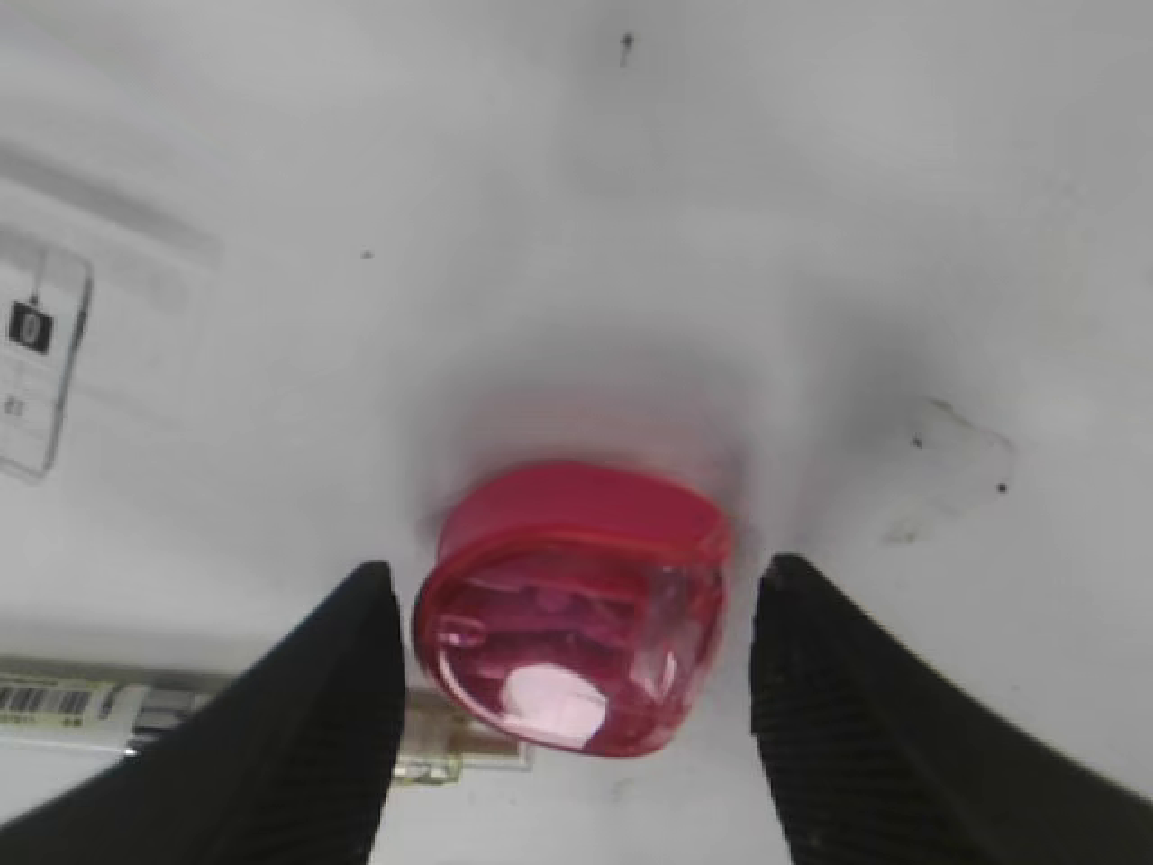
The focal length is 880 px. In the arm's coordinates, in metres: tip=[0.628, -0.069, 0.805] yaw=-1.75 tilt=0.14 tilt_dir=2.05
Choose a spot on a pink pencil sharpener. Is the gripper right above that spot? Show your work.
Pink pencil sharpener: at (573, 611)
Spot straight below the gripper: (571, 583)
Gap right in the picture ≈ 0.001 m
Gap up in the picture ≈ 0.000 m
Picture right, in the arm's axes = (cos(yaw), sin(yaw)) = (cos(-1.75), sin(-1.75)) = (-0.178, -0.984)
Picture up, in the arm's axes = (-sin(yaw), cos(yaw)) = (0.984, -0.178)
Move = gap right × picture right + gap up × picture up = 0.001 × (-0.178, -0.984) + 0.000 × (0.984, -0.178) = (0.000, -0.001) m
Goal = tip + move = (0.628, -0.069) + (0.000, -0.001) = (0.628, -0.070) m
Length of the move = √(0.000² + (-0.001)²) = 0.001 m
Lined up (within 0.02 m)? 0.001 < 0.02, so yes
